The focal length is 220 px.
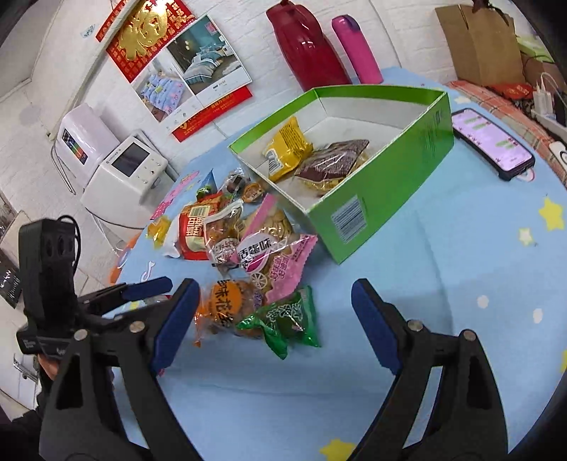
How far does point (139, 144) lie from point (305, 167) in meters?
0.828

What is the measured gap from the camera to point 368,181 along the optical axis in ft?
0.482

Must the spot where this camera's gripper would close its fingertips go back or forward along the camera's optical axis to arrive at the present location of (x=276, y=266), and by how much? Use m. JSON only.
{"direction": "forward", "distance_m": 0.043}

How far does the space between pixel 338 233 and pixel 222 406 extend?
0.183 m

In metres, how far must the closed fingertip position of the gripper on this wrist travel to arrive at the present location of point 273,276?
0.046

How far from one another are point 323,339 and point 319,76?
54.4 centimetres

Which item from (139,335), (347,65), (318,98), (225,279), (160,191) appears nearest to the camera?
(139,335)

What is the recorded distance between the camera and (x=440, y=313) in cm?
10.7

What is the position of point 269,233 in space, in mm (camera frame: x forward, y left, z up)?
(192, 4, -9)

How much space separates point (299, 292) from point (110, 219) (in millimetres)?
1039

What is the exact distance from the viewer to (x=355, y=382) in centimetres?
11.0

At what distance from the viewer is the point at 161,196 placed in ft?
2.681

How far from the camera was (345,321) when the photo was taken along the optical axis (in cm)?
14.5

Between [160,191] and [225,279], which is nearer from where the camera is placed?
[225,279]

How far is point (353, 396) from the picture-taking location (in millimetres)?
103

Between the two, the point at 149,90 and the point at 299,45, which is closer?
the point at 299,45

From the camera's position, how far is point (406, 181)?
0.547 ft

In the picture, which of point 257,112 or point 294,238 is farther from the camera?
point 257,112

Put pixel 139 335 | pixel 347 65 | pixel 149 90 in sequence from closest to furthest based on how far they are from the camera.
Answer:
pixel 139 335 < pixel 347 65 < pixel 149 90

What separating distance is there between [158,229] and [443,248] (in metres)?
0.444

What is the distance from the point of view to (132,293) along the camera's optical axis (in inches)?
7.39

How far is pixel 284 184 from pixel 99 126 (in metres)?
0.868

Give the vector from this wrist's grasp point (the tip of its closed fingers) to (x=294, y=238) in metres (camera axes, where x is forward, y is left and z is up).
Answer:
(0.042, -0.015, 0.024)

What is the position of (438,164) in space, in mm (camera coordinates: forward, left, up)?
(180, -179, 64)

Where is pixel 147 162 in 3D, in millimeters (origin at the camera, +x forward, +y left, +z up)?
(748, 506, 242)

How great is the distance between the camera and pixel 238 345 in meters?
0.178

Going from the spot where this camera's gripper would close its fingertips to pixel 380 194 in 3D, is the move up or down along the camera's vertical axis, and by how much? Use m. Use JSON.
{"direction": "up", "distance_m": 0.060}
